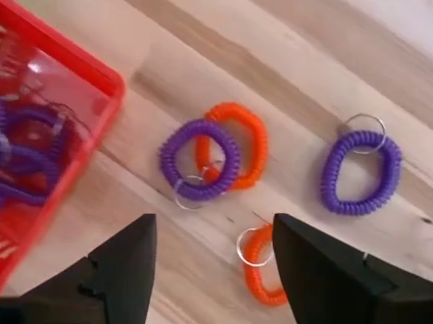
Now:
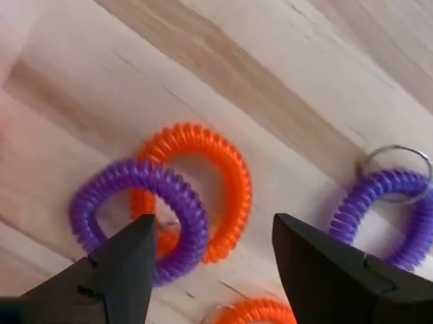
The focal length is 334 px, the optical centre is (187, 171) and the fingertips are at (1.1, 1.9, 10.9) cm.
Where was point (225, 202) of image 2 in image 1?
[252, 151]
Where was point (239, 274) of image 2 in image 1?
[262, 205]
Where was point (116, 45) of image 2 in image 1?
[191, 62]
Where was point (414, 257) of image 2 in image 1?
[386, 193]
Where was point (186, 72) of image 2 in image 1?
[229, 76]
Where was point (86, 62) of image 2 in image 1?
[174, 72]
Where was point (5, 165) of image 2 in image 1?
[124, 127]
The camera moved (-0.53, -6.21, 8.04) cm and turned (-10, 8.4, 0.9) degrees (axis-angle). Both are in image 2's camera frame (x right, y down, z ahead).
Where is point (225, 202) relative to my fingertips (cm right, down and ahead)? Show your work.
Match in image 1: (252, 151)
Lens distortion: small
Without the rotation = (252, 151) rotated by (10, -8.4, -0.9) degrees = (202, 91)
Shift in y = 91 − 202 = -111 px
Pixels from centre = 91 − 171 = -80 px
Depth = (focal length × move down − pixels from centre × move ahead) ÷ shift = (334 × (-6.21) − (-80) × 8.04) ÷ (-111) = (-2074.14 − (-643.2)) ÷ (-111) = -1430.94 ÷ (-111) = 12.9 cm
Right of the camera = (x − centre x) × depth ÷ focal length = (225 − 187) × 12.9 ÷ 334 = 1.5 cm
Down from the camera = (y − centre y) × depth ÷ focal length = (202 − 171) × 12.9 ÷ 334 = 1.2 cm
From the fingertips = (right, down, depth) − fingertips = (1.5, 1.2, 12.9) − (1.1, 1.9, 10.9) = (0.4, -0.7, 2.0) cm
Between the fingers? no
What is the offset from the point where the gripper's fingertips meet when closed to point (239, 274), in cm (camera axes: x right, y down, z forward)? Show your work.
Match in image 1: (262, 205)
Lens distortion: small
Without the rotation = (262, 205) rotated by (10, -8.4, -0.9) degrees = (212, 146)
Shift in y = 146 − 274 = -128 px
Pixels from centre = 146 − 171 = -25 px
Depth = (focal length × move down − pixels from centre × move ahead) ÷ shift = (334 × (-6.21) − (-25) × 8.04) ÷ (-128) = (-2074.14 − (-201)) ÷ (-128) = -1873.14 ÷ (-128) = 14.6 cm
Right of the camera = (x − centre x) × depth ÷ focal length = (239 − 187) × 14.6 ÷ 334 = 2.3 cm
Down from the camera = (y − centre y) × depth ÷ focal length = (274 − 171) × 14.6 ÷ 334 = 4.5 cm
From the fingertips = (right, down, depth) − fingertips = (2.3, 4.5, 14.6) − (1.1, 1.9, 10.9) = (1.2, 2.6, 3.7) cm
Between the fingers? no
